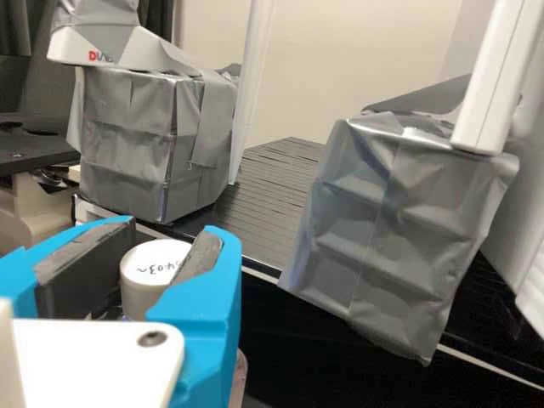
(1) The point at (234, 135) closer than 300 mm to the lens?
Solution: Yes.
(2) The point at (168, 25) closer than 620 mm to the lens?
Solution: No.
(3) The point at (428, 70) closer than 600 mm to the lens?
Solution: No.
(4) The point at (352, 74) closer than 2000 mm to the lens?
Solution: Yes.
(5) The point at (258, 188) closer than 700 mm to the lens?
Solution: Yes.
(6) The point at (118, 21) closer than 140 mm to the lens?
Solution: No.
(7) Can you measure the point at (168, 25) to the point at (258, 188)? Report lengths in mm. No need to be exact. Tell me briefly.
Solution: roughly 911 mm
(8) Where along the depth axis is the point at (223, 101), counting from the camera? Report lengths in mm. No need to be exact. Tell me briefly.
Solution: Depth: 317 mm.
